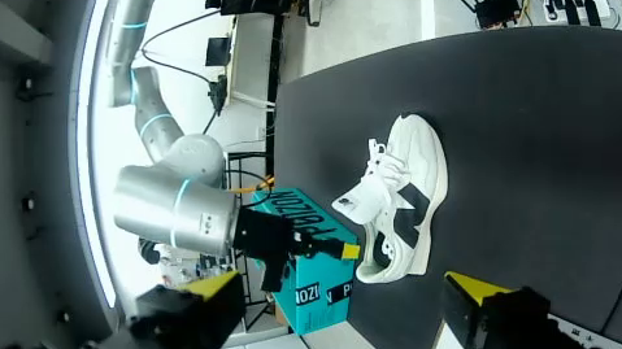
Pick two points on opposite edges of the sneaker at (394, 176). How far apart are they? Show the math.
Physical span ~ 28.4 cm
Edges: (367, 282), (411, 115)
Span in pixels = sqrt((411 - 367)**2 + (282 - 115)**2) = 173 px
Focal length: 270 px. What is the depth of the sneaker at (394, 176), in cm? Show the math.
Distance from the camera = focal length * physical span / span in pixels = 270 * 28.4 / 173 = 44.3 cm
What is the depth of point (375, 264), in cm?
47.2
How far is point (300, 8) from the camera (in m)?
2.44
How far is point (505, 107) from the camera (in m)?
0.32
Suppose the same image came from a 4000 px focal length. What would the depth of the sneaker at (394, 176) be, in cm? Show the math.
Distance from the camera = focal length * physical span / span in pixels = 4000 * 28.4 / 173 = 656.6 cm
